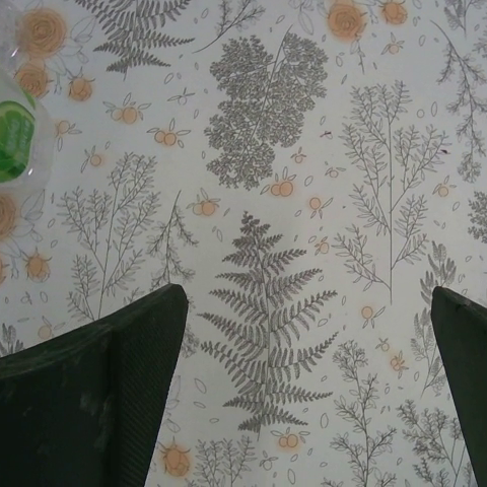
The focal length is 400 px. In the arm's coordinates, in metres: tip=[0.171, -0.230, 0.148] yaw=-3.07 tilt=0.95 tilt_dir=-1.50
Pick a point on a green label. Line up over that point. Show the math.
Green label: pixel (8, 129)
Going straight down, the gripper lands at: (310, 286)
Gap right in the picture ≈ -0.149 m
Gap up in the picture ≈ 0.080 m
Picture right, in the arm's axes = (cos(yaw), sin(yaw)) = (cos(-3.07), sin(-3.07)) = (-0.997, -0.072)
Picture up, in the arm's axes = (-sin(yaw), cos(yaw)) = (0.072, -0.997)
Move = gap right · picture right + gap up · picture up = -0.149 · (-0.997, -0.072) + 0.080 · (0.072, -0.997) = (0.154, -0.069) m
Target = tip + move = (0.171, -0.230) + (0.154, -0.069) = (0.325, -0.299) m
Length of the move = √(0.154² + (-0.069)²) = 0.169 m
Already lined up (within 0.02 m)? 0.169 ≥ 0.02, so no
